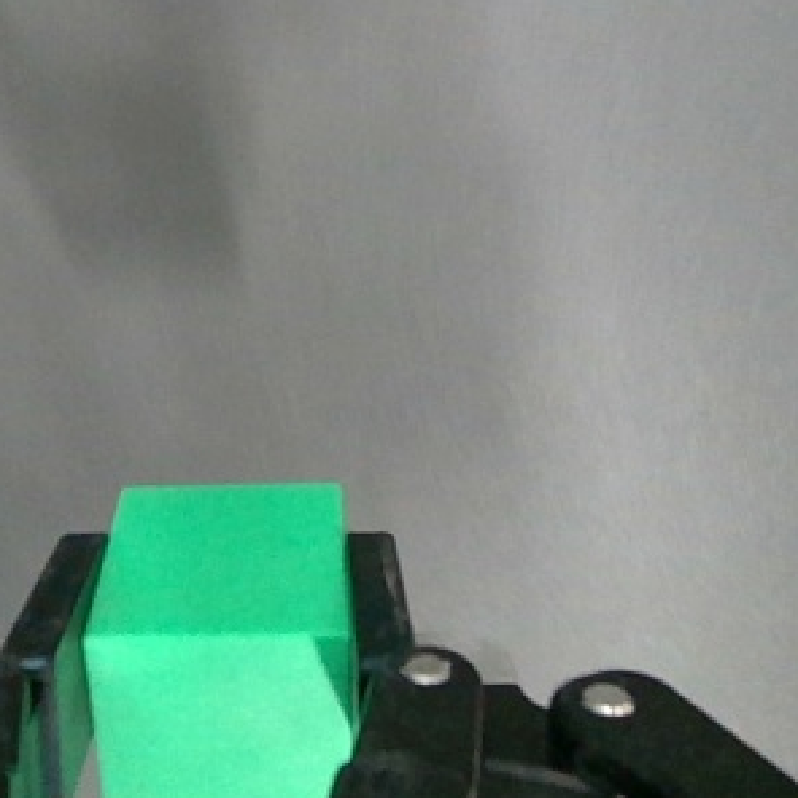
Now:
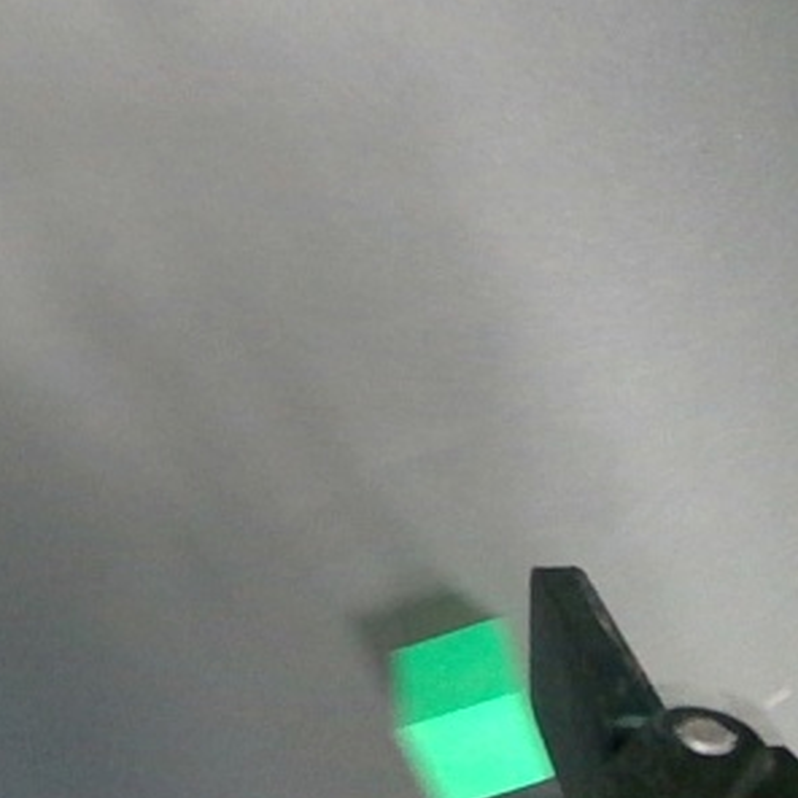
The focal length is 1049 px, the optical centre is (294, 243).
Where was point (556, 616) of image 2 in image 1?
on the gripper
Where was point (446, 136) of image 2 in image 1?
[516, 323]
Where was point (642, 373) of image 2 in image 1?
[649, 636]
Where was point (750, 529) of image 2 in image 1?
out of view
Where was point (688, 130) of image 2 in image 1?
out of view
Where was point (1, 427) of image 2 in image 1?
out of view
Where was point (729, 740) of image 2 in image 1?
on the gripper
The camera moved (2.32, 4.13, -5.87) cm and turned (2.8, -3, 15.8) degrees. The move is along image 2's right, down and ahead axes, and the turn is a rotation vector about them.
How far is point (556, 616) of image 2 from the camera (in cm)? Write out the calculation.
Same point in image 1: it moves with the camera, so can't triangulate
Depth ≈ 13.3 cm
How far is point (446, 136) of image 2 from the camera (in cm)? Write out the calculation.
Same point in image 1: (516, 323)
Lens distortion: small
With the camera's turn undone = (516, 323) rotated by (-2.8, 3, -15.8) degrees = (595, 303)
Disparity in y = 303 − 136 = 167 px
Pixels from centre = 303 − 243 = 60 px
Depth = (focal length × move down − pixels from centre × move ahead) / disparity = (1049 × 4.13 − 60 × (-5.87)) / 167 = (4332.37 − (-352.2)) / 167 = 4684.57 / 167 = 28.1 cm
